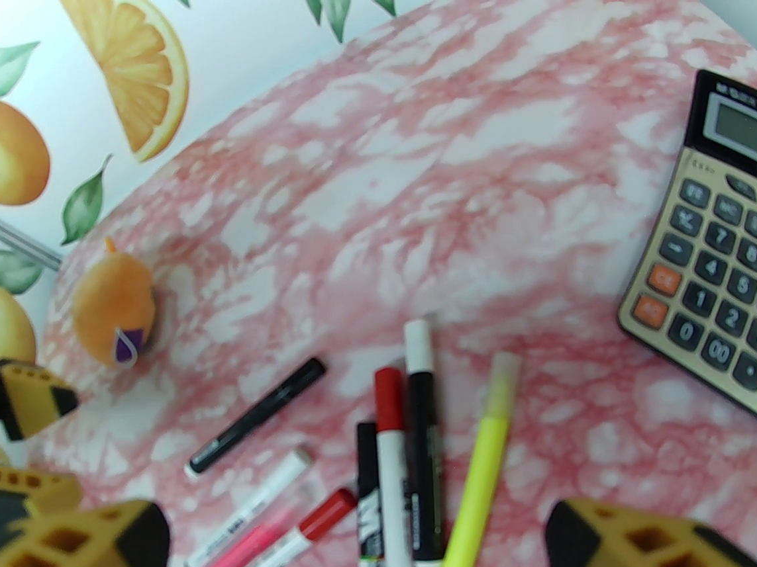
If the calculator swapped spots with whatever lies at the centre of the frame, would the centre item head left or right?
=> right
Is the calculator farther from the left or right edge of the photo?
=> left
